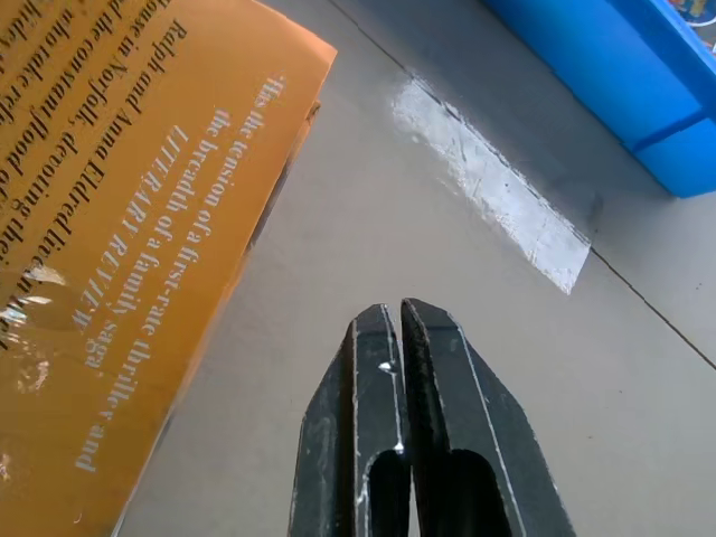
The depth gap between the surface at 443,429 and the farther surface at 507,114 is fourteen centimetres.
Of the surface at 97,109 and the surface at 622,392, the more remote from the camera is the surface at 622,392.
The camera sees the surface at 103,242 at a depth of ten centimetres.
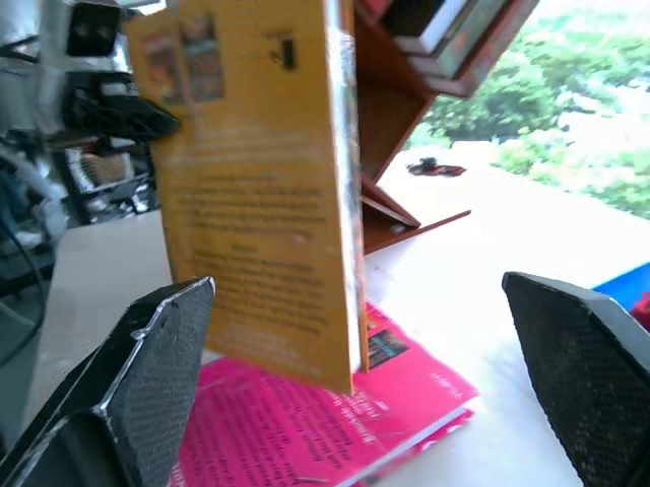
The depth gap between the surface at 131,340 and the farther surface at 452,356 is twenty-eight centimetres.
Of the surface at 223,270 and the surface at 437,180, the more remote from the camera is the surface at 437,180.
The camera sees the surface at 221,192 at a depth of twenty-four centimetres.
